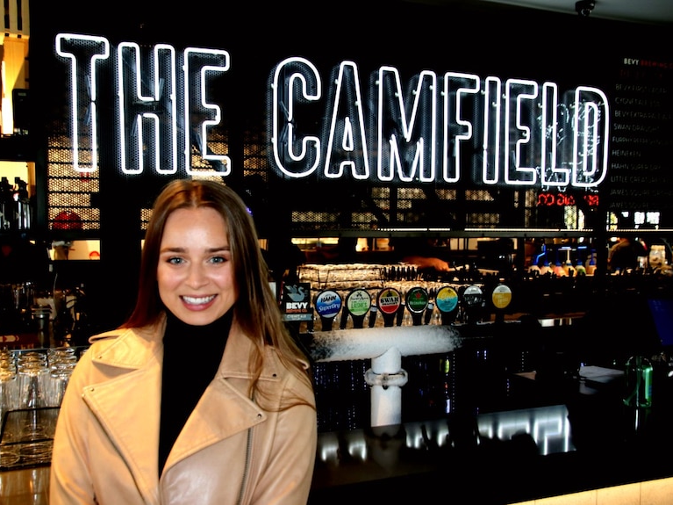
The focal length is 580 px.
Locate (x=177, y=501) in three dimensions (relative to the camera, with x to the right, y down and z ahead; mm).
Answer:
(-351, 550, 1268)

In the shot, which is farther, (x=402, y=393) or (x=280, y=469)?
(x=402, y=393)

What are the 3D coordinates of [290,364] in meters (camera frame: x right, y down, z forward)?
(-0.12, 0.29, 1.48)

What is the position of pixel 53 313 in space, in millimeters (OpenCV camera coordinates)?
(-1844, 395, 3730)

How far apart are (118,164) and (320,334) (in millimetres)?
1897

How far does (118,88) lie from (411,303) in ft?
6.87

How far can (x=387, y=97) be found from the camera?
3964 mm

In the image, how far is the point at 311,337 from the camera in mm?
2127

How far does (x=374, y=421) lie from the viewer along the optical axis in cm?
218

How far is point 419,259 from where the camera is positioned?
6.53 m

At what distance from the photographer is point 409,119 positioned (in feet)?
13.1

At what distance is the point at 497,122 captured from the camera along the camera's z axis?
4.18m

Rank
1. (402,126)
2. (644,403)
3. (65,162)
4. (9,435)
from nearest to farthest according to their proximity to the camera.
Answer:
(9,435)
(644,403)
(65,162)
(402,126)

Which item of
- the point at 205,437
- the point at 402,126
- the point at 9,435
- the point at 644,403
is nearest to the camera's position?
the point at 205,437

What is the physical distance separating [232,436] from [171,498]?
180mm

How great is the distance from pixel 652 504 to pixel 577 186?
276cm

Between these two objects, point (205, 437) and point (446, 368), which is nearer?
point (205, 437)

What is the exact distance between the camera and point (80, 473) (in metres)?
1.31

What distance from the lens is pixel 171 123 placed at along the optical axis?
3475mm

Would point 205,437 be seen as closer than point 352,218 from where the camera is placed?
Yes

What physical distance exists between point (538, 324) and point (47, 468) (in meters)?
1.98

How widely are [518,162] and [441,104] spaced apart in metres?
0.74

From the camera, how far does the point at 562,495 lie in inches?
83.6
